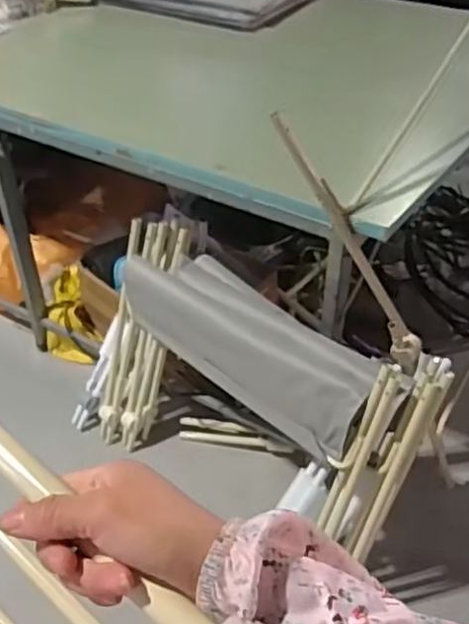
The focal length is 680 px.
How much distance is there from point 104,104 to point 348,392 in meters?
1.34

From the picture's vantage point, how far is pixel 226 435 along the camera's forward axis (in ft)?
5.74

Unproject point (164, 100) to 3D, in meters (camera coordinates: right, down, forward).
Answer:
(-0.210, -0.622, 2.110)

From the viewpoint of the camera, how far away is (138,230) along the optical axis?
4.945 feet

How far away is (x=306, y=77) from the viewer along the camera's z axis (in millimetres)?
1917

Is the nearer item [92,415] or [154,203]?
[92,415]

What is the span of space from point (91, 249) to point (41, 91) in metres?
0.50

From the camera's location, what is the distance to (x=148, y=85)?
211.2 cm

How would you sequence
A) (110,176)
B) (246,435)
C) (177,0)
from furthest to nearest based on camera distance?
(110,176), (177,0), (246,435)

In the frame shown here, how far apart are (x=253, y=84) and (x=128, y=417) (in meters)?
0.99

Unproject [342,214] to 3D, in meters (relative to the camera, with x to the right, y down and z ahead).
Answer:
(0.179, -0.160, 1.168)

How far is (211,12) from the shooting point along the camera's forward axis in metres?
1.92

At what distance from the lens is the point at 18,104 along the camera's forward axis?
1970mm

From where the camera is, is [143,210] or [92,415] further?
[143,210]

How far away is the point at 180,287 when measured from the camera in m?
1.43

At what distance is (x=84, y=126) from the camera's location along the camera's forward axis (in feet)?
7.03

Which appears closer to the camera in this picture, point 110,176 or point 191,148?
point 191,148

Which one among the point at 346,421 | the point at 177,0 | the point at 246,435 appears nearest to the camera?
the point at 346,421

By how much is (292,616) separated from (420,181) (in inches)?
41.53

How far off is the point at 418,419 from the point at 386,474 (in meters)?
0.13

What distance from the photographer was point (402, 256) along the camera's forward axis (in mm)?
2080

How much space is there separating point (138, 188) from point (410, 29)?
0.83 meters

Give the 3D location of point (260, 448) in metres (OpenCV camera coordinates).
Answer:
(0.065, 0.346, 1.687)
